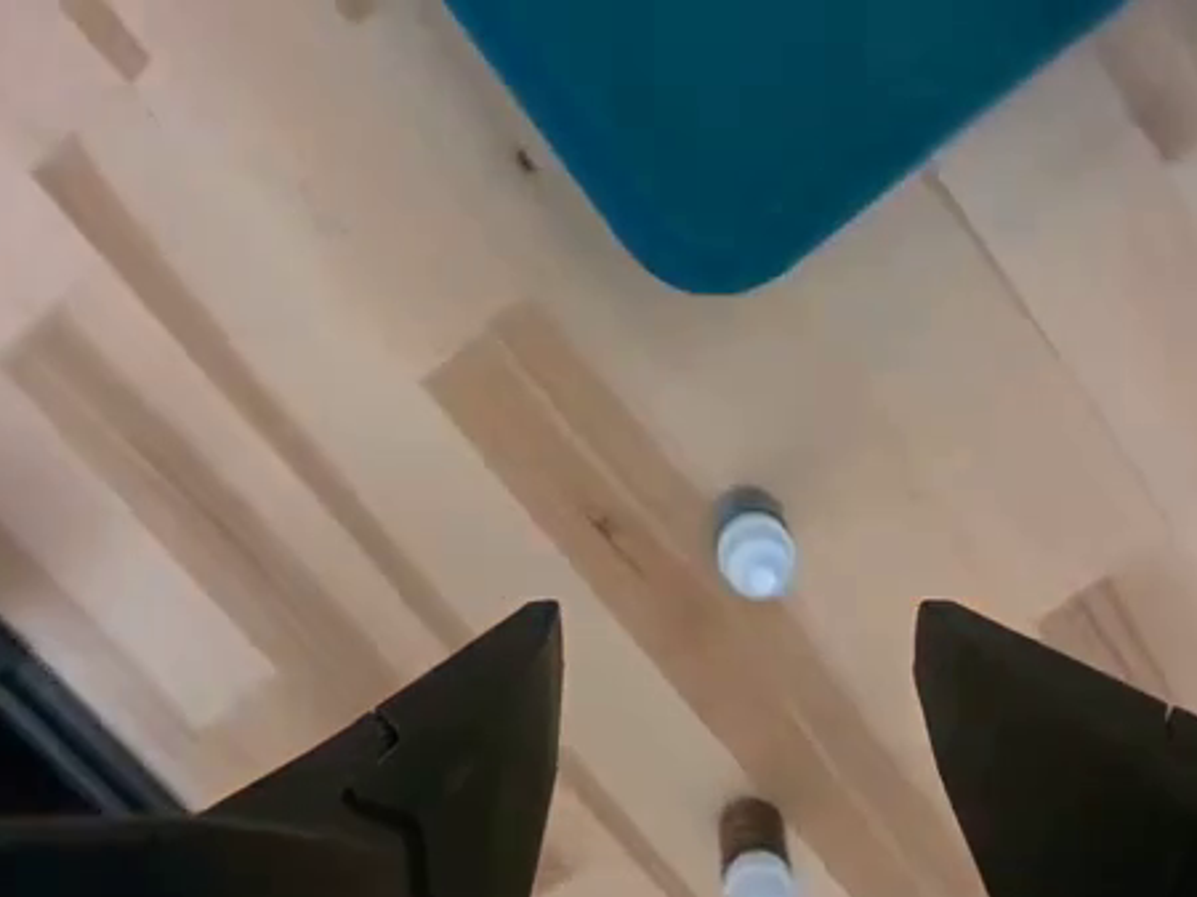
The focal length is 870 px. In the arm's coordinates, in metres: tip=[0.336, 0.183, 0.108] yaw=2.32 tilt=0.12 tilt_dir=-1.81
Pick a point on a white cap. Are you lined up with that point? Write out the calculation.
White cap: at (756, 546)
Where the gripper would land: (728, 435)
Error right in the picture ≈ 0.006 m
Error up in the picture ≈ -0.017 m
Picture right, in the arm's axes = (cos(yaw), sin(yaw)) = (cos(2.32), sin(2.32)) = (-0.681, 0.732)
Picture up, in the arm's axes = (-sin(yaw), cos(yaw)) = (-0.732, -0.681)
Move = error right × picture right + error up × picture up = 0.006 × (-0.681, 0.732) + (-0.017) × (-0.732, -0.681) = (0.008, 0.016) m
Goal = tip + move = (0.336, 0.183) + (0.008, 0.016) = (0.344, 0.199) m
Distance to move = √(0.008² + 0.016²) = 0.018 m
Lined up (within 0.02 m)? 0.018 < 0.02, so yes
